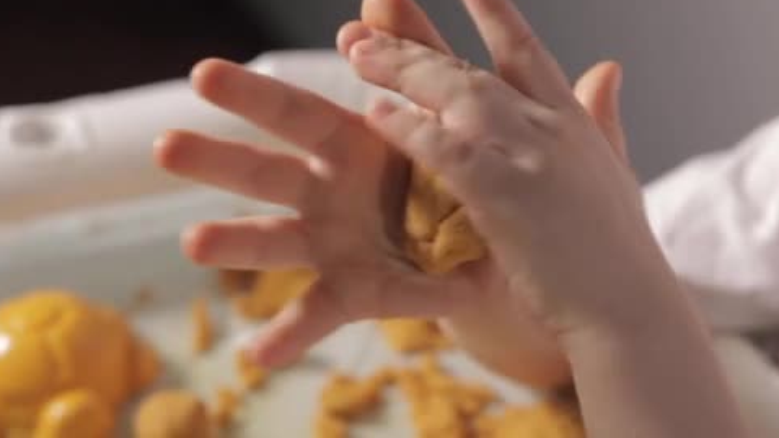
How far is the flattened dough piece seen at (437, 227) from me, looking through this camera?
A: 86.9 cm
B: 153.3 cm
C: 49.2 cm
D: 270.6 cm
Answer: C
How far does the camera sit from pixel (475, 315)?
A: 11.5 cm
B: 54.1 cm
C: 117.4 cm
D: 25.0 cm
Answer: B
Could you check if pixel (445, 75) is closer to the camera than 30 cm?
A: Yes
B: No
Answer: B
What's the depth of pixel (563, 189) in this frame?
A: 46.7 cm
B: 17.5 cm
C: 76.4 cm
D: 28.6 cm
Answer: A
